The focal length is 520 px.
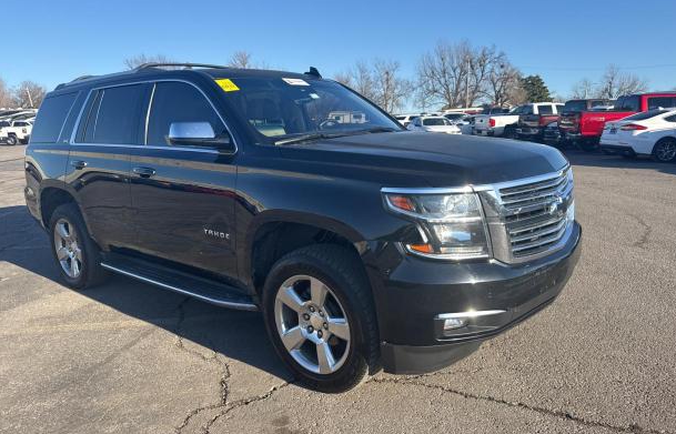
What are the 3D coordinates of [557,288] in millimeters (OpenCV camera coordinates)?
(1303, 421, 3116)

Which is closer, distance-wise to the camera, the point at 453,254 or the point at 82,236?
the point at 453,254

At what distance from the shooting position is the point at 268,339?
403 cm

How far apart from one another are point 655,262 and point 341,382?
156 inches

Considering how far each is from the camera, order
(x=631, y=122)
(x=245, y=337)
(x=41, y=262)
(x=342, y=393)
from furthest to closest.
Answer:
(x=631, y=122) > (x=41, y=262) > (x=245, y=337) > (x=342, y=393)

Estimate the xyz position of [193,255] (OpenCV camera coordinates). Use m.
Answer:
(-1.07, 0.29, 3.88)

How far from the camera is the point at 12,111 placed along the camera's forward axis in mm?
56327

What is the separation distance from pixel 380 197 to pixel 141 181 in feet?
7.38

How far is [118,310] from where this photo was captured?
474 cm

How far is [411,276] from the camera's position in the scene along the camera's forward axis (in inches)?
105

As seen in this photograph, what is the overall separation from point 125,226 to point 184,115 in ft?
3.83

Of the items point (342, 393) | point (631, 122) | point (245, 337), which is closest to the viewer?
point (342, 393)

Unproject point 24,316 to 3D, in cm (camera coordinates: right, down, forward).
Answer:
(-282, 90, 470)

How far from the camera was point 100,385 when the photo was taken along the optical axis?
3.43 m

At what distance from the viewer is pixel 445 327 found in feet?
8.86

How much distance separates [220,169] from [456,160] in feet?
5.22

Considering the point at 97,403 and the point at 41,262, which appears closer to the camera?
the point at 97,403

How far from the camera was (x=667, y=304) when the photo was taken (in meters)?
4.26

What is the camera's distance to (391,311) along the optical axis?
108 inches

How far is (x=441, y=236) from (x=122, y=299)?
3.57 m

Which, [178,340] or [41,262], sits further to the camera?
[41,262]

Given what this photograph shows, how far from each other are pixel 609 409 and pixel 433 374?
1.01 meters

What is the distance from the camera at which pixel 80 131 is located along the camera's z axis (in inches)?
197
